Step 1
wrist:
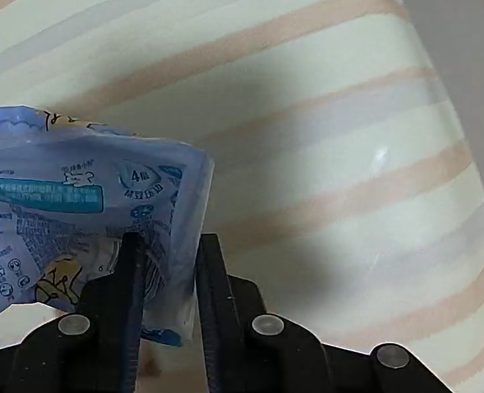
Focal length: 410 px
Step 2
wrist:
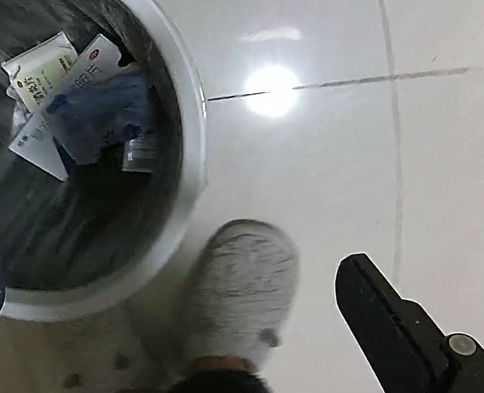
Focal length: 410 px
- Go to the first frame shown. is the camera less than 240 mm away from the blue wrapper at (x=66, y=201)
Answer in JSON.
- {"result": true}
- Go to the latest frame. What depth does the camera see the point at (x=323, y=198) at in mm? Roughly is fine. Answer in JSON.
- {"result_mm": 486}
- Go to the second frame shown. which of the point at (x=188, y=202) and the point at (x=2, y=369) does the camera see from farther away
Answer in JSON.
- {"result": "point at (x=2, y=369)"}
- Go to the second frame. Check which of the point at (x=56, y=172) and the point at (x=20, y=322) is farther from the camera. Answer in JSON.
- {"result": "point at (x=20, y=322)"}
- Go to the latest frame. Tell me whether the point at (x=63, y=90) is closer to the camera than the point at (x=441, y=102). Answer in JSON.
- {"result": true}
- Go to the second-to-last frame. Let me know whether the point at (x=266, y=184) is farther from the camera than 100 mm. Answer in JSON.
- {"result": true}
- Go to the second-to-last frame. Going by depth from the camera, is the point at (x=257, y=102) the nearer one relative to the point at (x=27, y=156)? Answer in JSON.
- {"result": false}
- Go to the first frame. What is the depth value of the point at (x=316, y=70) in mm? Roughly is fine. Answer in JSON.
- {"result_mm": 164}
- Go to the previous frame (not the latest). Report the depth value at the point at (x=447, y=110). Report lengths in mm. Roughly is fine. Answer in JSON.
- {"result_mm": 179}
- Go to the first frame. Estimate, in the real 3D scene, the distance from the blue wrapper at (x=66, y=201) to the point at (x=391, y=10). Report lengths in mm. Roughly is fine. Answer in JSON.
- {"result_mm": 160}
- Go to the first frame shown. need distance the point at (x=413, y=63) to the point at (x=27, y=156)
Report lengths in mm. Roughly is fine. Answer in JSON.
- {"result_mm": 161}
